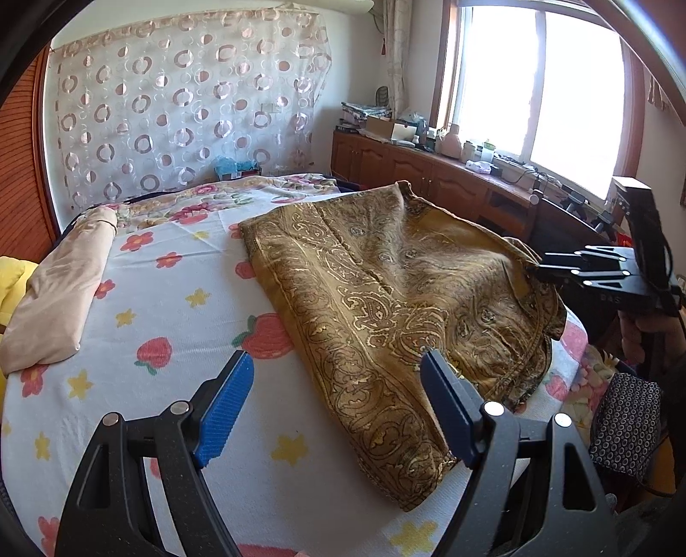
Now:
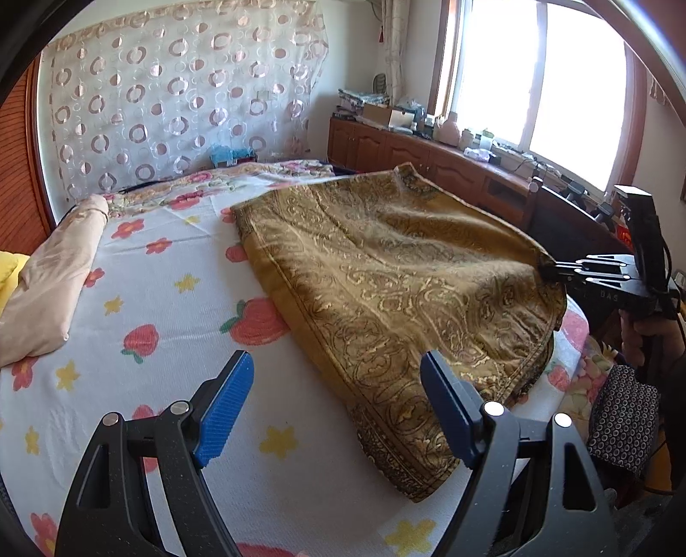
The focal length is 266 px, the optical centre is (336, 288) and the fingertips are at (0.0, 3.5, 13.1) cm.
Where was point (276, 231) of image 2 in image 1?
[280, 247]
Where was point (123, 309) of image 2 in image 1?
[135, 322]
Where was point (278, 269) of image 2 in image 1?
[281, 289]
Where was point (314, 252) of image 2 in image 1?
[315, 266]
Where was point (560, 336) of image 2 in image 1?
[558, 348]
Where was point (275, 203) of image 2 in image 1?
[280, 218]
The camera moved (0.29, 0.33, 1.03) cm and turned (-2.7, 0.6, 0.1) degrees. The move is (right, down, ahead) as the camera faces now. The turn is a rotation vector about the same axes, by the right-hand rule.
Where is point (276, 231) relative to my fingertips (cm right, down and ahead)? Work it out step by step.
Match in image 1: (280, 247)
Lens distortion: small
Corrected for the turn = (280, 247) rotated by (2.7, -0.6, -0.1) degrees = (277, 234)
Shift in y = 234 - 231 = 3 px, too small to triangulate
Depth by eye: about 25.4 cm
Right of the camera: about -6.0 cm
Down from the camera: about -5.6 cm
From the fingertips = (right, down, depth) - fingertips = (-6.0, -5.6, 25.4) - (0.0, 3.5, 13.1) = (-6.0, -9.1, 12.3) cm
Between the fingers? no
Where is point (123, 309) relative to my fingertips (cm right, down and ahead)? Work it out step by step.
Match in image 1: (135, 322)
Lens distortion: too large to triangulate
Depth by eye: about 16.9 cm
Right of the camera: about -18.0 cm
Down from the camera: about 1.8 cm
From the fingertips = (right, down, depth) - fingertips = (-18.0, 1.8, 16.9) - (0.0, 3.5, 13.1) = (-18.0, -1.7, 3.8) cm
Between the fingers? no
